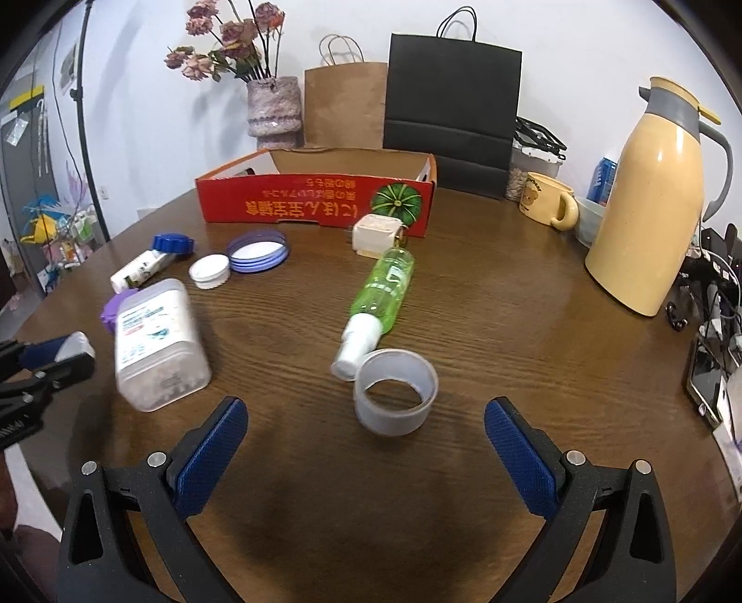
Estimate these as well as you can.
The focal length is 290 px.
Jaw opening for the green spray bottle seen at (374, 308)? That'd be about 3.1 cm.
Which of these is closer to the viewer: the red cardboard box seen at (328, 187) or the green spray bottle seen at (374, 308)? That would be the green spray bottle.
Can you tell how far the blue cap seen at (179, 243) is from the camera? The blue cap seen at (179, 243) sits about 26.5 cm away.
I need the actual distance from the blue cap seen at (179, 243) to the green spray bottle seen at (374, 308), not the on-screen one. Around 24.4 cm.
